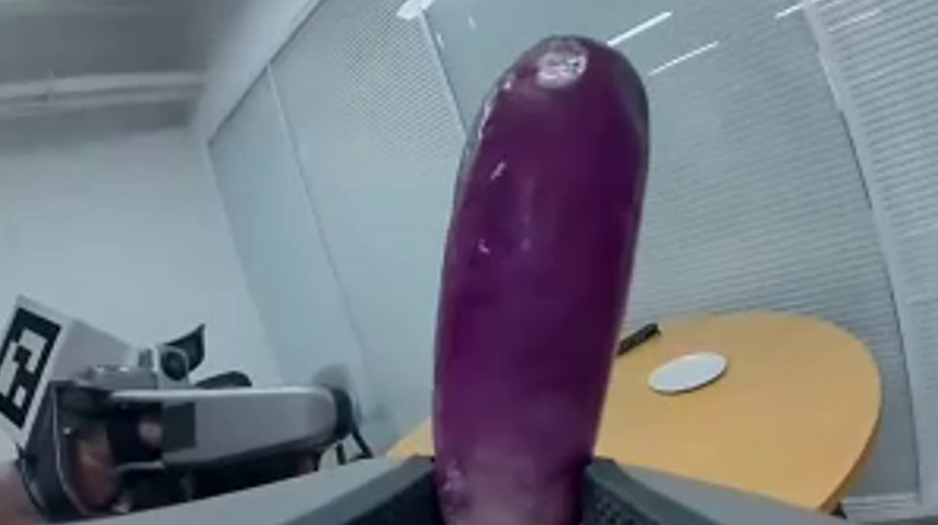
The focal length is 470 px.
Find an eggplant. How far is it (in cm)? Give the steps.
Pixel: (552, 187)
Endpoints: (434, 373), (602, 401)
Span in pixels = √((602 - 434)² + (401 - 373)²) = 170 px
Real span ≈ 3.9 cm
Depth = focal length · real span / span in pixels = 470 · 3.9 / 170 = 10.8 cm
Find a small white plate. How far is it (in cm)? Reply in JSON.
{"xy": [690, 369], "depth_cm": 89.3}
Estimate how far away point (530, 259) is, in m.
0.100
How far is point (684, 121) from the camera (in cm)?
118.3
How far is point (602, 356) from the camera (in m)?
0.106
